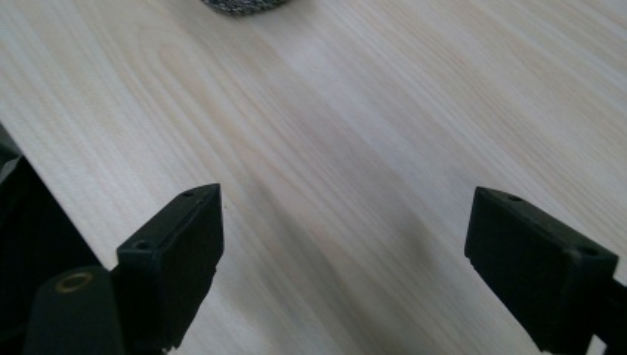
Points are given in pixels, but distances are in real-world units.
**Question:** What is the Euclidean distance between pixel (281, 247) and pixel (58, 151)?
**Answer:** 10.0 cm

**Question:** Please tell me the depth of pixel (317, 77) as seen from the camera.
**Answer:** 13.6 cm

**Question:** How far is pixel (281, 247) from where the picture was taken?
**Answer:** 12.2 cm

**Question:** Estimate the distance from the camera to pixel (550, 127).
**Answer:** 12.8 cm

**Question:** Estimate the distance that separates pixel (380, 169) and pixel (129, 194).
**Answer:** 10.0 cm

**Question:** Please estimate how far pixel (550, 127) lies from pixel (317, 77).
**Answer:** 9.7 cm

